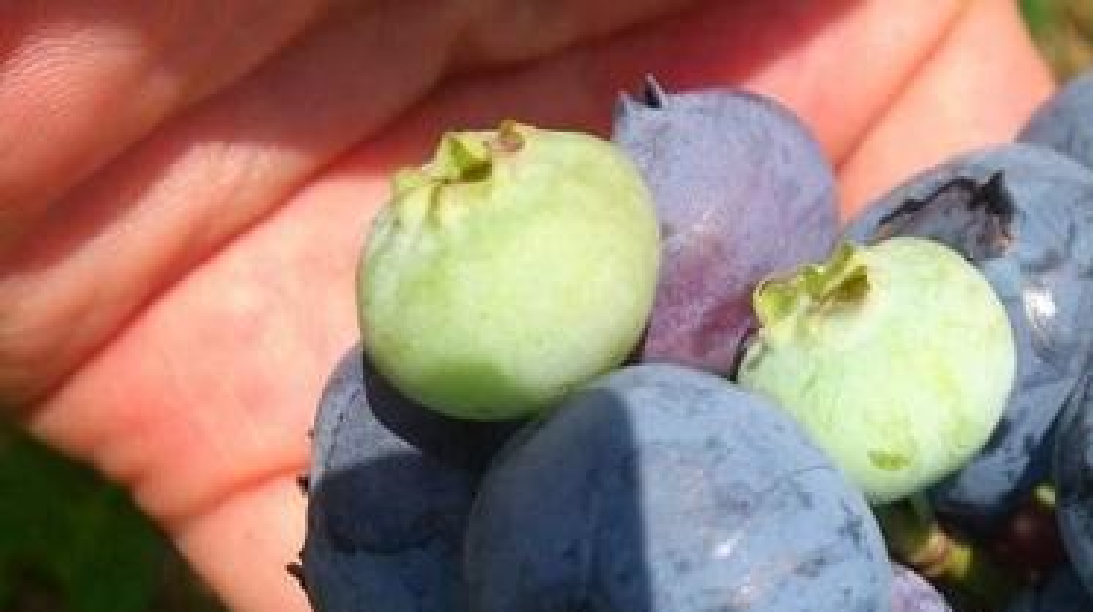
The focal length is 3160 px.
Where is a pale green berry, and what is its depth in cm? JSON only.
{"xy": [508, 270], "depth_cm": 17.9}
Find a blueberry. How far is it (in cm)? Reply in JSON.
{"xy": [678, 604], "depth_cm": 17.4}
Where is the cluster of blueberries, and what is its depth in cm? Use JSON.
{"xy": [959, 379], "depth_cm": 18.6}
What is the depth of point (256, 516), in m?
0.253
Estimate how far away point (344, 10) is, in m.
0.248
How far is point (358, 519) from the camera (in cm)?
19.2
